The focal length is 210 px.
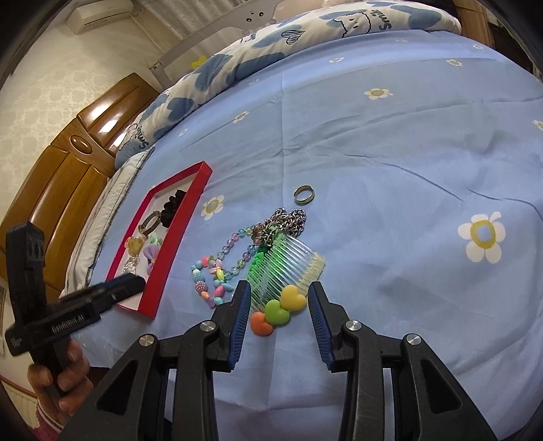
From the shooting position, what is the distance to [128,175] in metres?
0.709

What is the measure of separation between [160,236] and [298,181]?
264mm

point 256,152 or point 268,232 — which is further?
point 256,152

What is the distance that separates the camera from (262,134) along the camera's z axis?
0.354 metres

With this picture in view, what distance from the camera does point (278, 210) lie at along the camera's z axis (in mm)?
229

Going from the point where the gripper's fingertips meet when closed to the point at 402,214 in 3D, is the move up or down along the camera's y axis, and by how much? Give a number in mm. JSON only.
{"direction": "up", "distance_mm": 53}

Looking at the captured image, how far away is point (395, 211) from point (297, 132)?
21.7cm

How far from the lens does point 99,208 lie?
620 millimetres

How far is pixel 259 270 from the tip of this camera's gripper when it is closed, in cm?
5.9

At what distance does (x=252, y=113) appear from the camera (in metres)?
0.441

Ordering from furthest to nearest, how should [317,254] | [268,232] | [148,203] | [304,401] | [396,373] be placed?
[148,203]
[268,232]
[317,254]
[304,401]
[396,373]

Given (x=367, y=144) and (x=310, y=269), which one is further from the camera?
(x=367, y=144)

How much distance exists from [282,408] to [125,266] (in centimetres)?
37.6

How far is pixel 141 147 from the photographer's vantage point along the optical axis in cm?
84.9

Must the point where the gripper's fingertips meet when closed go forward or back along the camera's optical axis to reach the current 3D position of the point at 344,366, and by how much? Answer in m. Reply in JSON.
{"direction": "back", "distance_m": 0.064}

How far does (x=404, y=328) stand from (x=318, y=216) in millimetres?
129

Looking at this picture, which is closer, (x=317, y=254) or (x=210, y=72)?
(x=317, y=254)

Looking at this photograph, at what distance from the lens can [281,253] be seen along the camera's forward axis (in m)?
0.182

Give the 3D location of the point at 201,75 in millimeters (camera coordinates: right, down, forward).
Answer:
(-335, -713, 700)

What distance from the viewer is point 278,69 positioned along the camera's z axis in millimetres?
604

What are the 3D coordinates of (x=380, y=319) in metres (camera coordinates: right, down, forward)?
(0.072, 0.060, 0.123)

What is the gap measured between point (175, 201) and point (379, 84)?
1.421ft

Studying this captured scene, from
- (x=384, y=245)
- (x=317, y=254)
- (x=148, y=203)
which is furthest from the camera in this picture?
(x=148, y=203)

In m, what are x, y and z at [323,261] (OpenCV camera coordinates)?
(0.040, 0.024, 0.170)

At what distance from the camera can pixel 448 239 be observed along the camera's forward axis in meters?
0.121

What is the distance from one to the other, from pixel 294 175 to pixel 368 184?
97mm

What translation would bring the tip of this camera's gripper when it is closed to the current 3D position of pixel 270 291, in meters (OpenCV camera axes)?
(-0.005, 0.012, 0.039)
